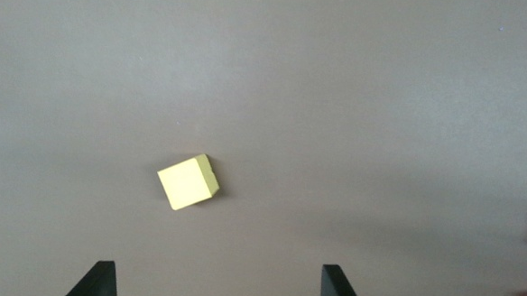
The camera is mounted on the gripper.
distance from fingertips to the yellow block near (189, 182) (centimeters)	33
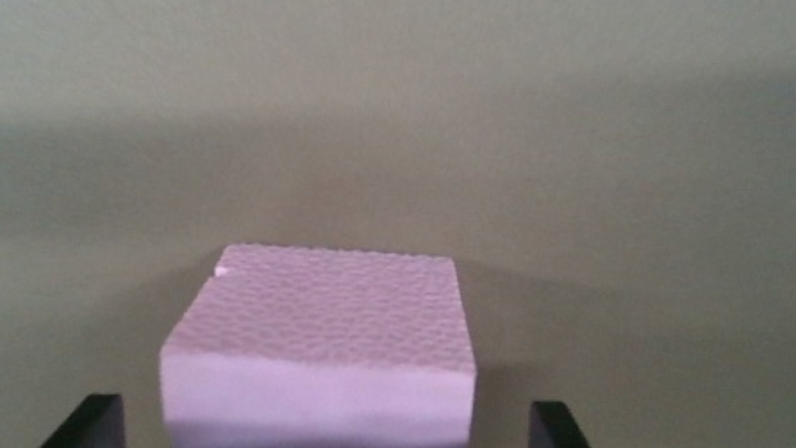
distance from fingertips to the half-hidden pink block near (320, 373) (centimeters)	5
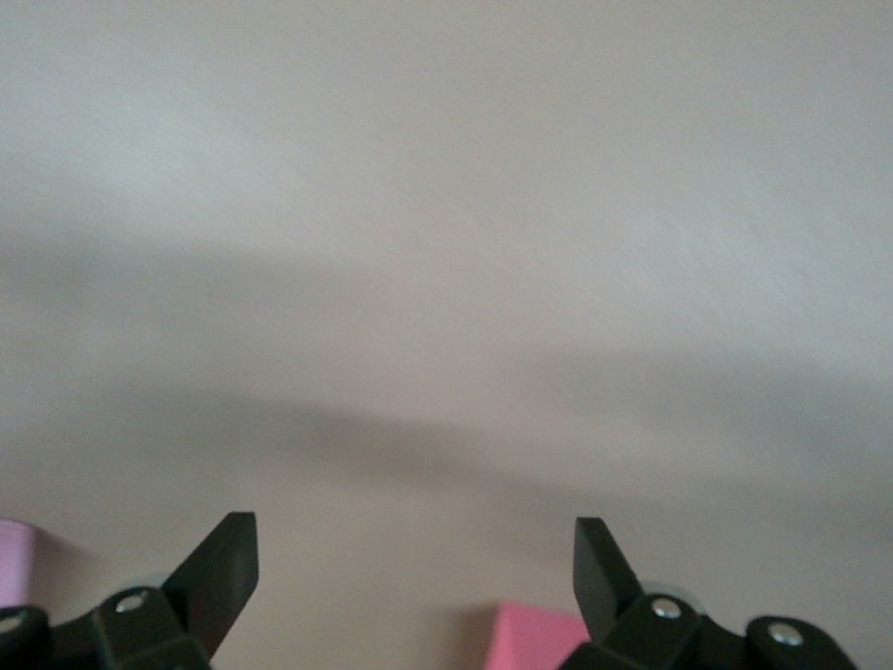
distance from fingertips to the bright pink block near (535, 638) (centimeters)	12
